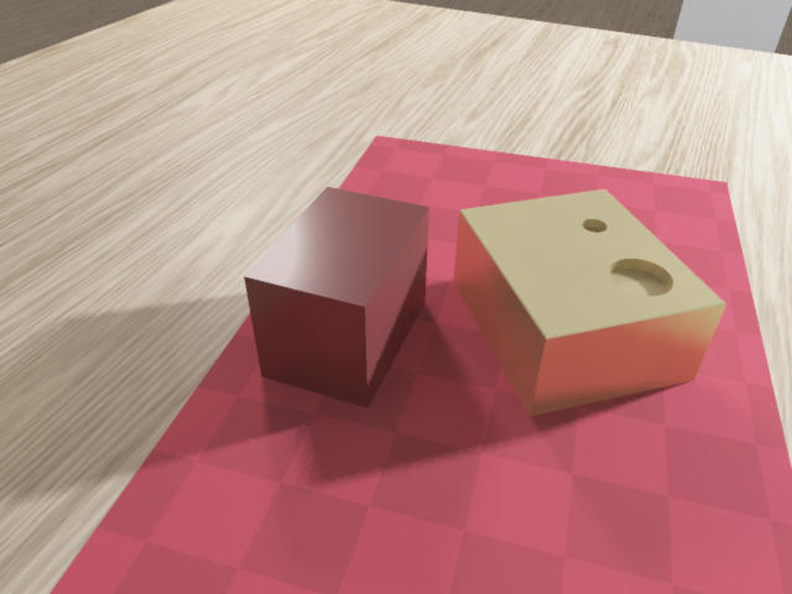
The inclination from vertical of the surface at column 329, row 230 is 90°.
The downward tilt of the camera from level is 39°.
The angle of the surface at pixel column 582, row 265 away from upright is 90°.
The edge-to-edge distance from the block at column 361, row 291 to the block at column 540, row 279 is 2 cm.
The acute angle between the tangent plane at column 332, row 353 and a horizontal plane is 90°.
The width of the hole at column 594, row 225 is 1 cm.
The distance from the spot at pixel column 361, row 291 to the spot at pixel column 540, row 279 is 7 cm.
